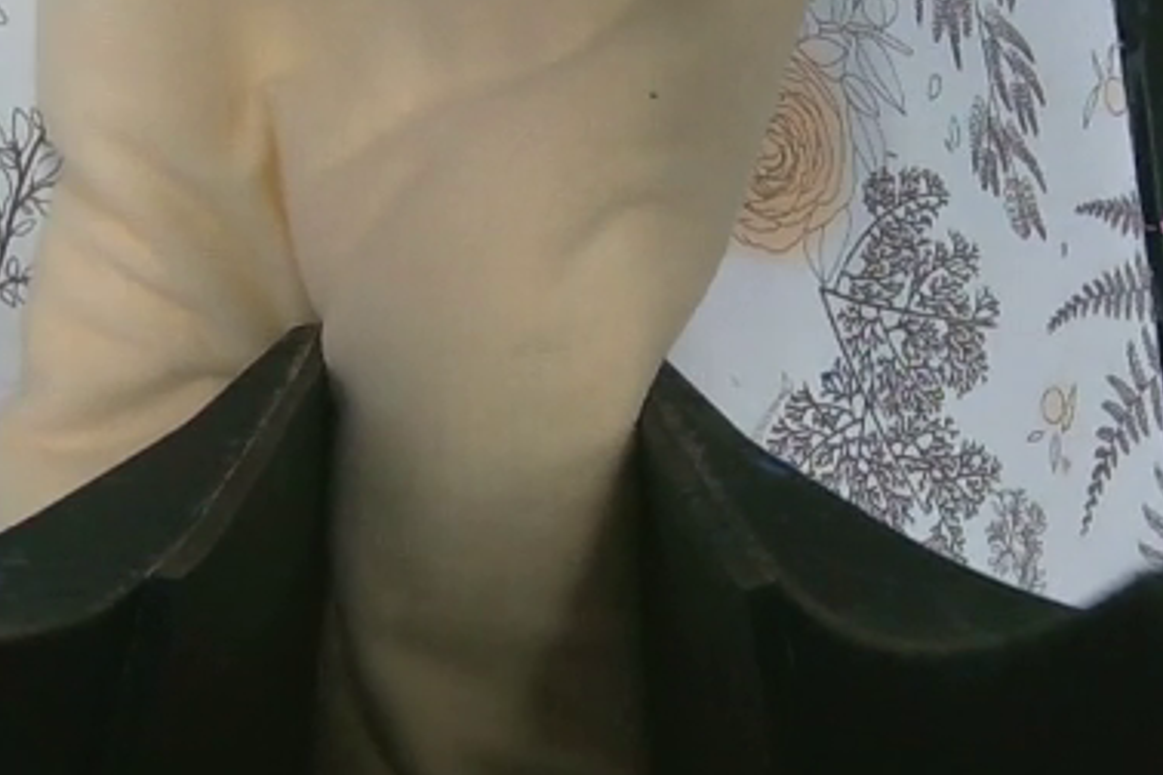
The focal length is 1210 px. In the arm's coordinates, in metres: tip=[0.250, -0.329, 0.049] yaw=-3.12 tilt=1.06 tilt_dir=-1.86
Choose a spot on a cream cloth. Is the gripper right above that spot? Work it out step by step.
Cream cloth: at (416, 41)
Spot straight below the gripper: (363, 362)
Gap right in the picture ≈ -0.016 m (measured in the arm's xy plane; from this camera angle, the point appears right of the landing spot)
Gap up in the picture ≈ 0.035 m
Picture right, in the arm's axes = (cos(yaw), sin(yaw)) = (cos(-3.12), sin(-3.12)) = (-1.000, -0.022)
Picture up, in the arm's axes = (-sin(yaw), cos(yaw)) = (0.022, -1.000)
Move = gap right · picture right + gap up · picture up = -0.016 · (-1.000, -0.022) + 0.035 · (0.022, -1.000) = (0.017, -0.035) m
New position = tip + move = (0.250, -0.329) + (0.017, -0.035) = (0.267, -0.364) m
Length of the move = √(0.017² + (-0.035)²) = 0.039 m
Lined up (within 0.02 m)? 0.039 ≥ 0.02, so no
